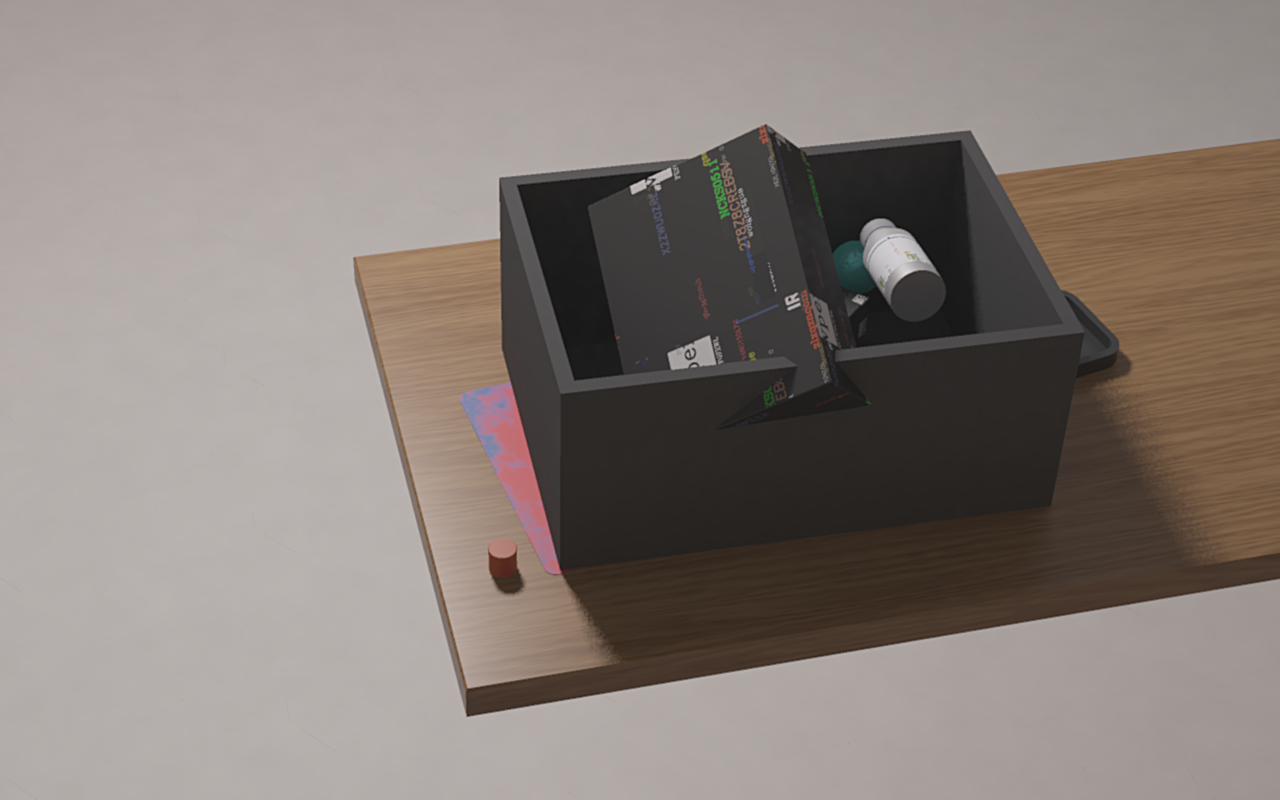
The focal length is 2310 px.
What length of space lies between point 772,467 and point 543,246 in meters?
0.279

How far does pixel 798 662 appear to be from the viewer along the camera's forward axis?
2.596 meters

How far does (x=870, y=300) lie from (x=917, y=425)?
0.266 meters

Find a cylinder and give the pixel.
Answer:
[502,558]

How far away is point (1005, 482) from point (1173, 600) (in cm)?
102.8

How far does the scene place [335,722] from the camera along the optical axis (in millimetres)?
2511

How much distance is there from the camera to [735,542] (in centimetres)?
171.3

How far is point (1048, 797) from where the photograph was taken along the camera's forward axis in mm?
2457

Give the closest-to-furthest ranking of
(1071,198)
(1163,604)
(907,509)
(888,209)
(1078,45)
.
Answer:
(907,509) → (888,209) → (1071,198) → (1163,604) → (1078,45)

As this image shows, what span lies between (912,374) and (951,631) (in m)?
0.197

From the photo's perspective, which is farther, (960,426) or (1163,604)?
(1163,604)

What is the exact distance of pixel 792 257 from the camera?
1.635 meters

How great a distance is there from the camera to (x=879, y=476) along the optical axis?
170.0 centimetres

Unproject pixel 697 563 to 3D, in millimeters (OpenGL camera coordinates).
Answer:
(42, -120, -1704)

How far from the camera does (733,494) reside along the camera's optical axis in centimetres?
168.0

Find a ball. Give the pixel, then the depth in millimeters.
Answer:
(852, 268), 1823 millimeters

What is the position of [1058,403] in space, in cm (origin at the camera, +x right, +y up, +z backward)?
(30.6, -0.3, -169.0)

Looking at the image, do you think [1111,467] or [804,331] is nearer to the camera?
[804,331]

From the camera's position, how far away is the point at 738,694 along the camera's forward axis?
255.7 centimetres
